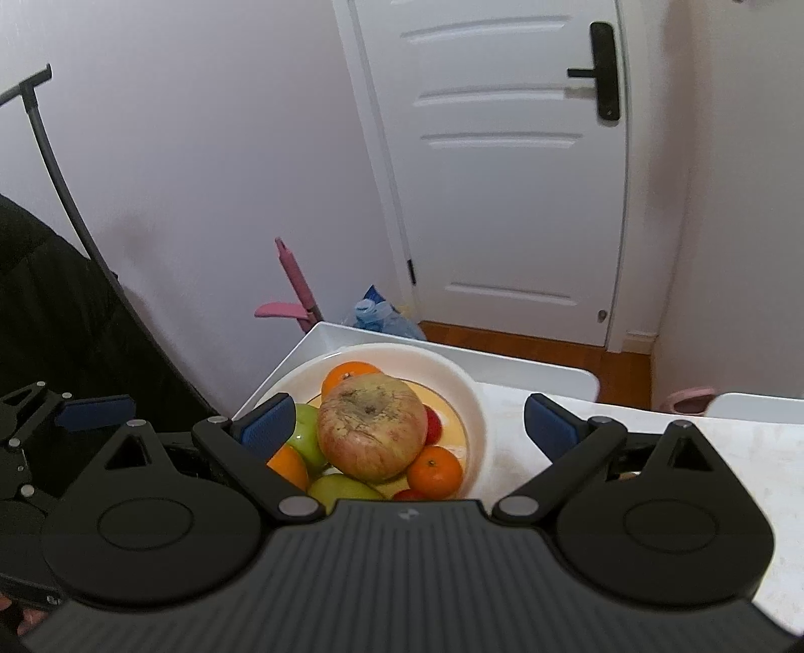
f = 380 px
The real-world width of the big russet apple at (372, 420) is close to 7 cm.
